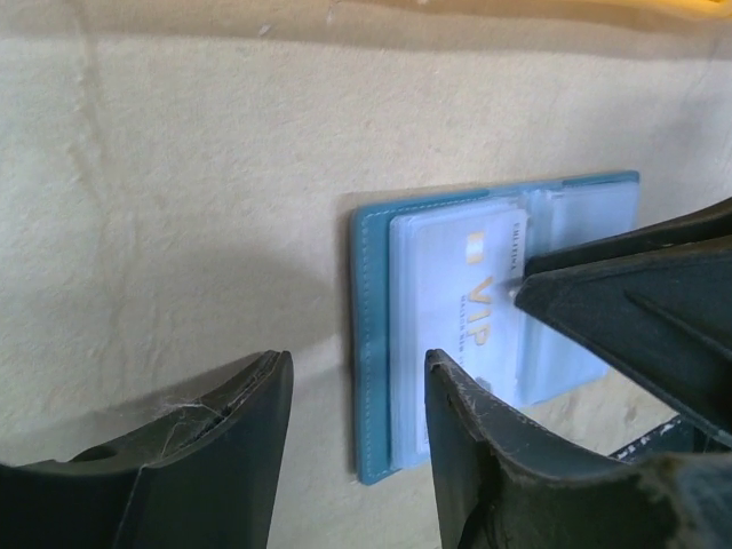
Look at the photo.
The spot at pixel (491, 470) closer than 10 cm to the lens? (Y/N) Y.
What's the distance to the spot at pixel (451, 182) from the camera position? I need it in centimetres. 17.2 cm.
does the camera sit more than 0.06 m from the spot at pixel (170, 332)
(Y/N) Y.
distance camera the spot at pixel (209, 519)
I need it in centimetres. 7.7 cm.
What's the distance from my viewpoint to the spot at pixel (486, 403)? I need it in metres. 0.098 m.
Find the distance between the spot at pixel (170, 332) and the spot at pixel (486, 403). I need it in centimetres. 8.5 cm.
